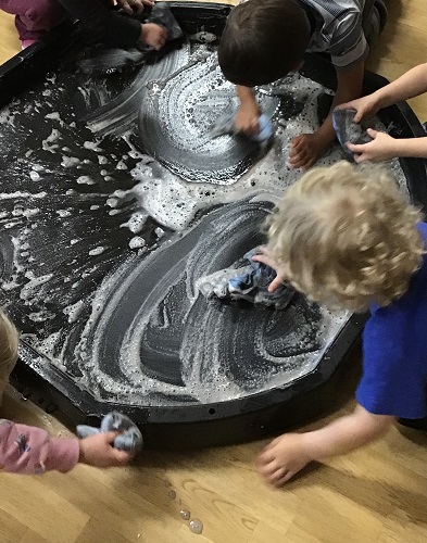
In terms of distance from the camera, does pixel 241,451 exceed pixel 19,133? Answer in JSON.
=> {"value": false}
In terms of distance from the camera, does pixel 10,187 exceed pixel 265,386? Answer in JSON.
=> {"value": true}
What's the as-the-crow-flies distance from the grey cloth at 246,283 to pixel 10,187 (m)? Answer in JSON.
=> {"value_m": 0.54}
How far from the camera would you say the grey cloth at 246,283 is (m)? Answer in JSON.
=> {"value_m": 1.72}
What's the distance between pixel 19,133 and pixel 241,451 (m)? Answer in JSON.
=> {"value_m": 0.81}
